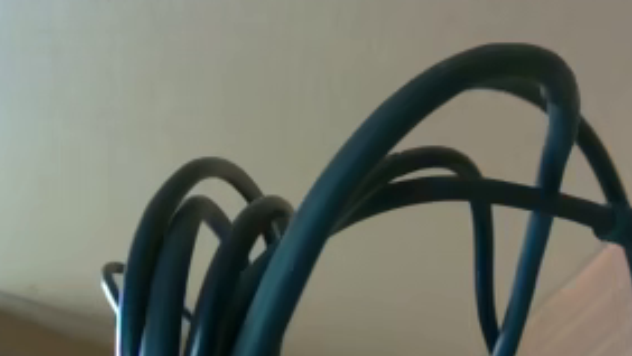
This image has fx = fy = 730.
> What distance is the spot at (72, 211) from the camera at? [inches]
I'd estimate 29.3 inches.
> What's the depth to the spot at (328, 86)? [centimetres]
It's about 54.0 centimetres away.
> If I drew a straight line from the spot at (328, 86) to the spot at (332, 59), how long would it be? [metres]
It comes to 0.027 metres.
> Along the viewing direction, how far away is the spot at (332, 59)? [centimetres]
About 51.8 centimetres.
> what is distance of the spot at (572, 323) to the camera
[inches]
Somewhere near 25.3 inches.
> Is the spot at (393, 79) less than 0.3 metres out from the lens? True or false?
false
